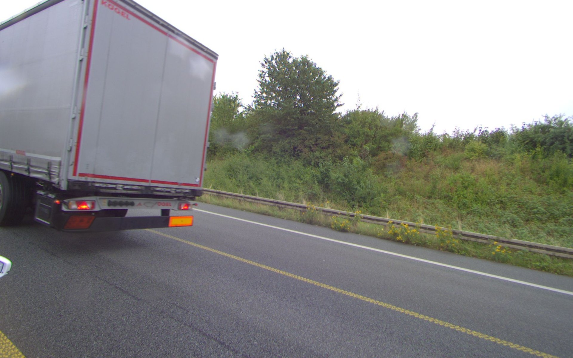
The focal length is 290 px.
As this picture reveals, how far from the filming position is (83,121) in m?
4.07

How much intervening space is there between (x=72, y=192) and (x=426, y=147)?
68.7 ft

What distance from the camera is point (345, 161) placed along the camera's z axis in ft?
68.9

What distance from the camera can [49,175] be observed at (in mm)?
4447

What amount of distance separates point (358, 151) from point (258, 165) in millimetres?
7305

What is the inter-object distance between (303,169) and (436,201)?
27.5 feet

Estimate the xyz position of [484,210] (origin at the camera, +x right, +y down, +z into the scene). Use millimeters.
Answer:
(9471, 1084, 14164)

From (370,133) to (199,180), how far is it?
1671cm

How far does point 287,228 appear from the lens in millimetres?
10569

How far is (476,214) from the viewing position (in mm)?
13986

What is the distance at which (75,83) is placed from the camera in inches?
164

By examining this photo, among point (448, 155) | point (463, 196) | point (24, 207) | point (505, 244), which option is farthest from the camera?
point (448, 155)

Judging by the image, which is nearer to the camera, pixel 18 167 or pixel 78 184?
pixel 78 184

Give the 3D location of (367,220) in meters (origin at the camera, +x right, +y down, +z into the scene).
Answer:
(3.37, 1.38, 12.41)

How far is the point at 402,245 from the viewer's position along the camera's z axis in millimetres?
10088

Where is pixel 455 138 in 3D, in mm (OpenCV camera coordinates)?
(11521, -3188, 20239)

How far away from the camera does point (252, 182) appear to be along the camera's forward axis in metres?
18.3

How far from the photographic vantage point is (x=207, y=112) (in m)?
5.85

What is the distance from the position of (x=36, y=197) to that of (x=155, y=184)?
299 centimetres

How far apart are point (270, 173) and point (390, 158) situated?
810 centimetres

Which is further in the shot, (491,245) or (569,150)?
(569,150)

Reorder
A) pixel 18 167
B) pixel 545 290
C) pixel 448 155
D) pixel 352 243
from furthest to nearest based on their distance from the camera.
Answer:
pixel 448 155 > pixel 352 243 > pixel 545 290 > pixel 18 167

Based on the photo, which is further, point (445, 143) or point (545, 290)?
point (445, 143)
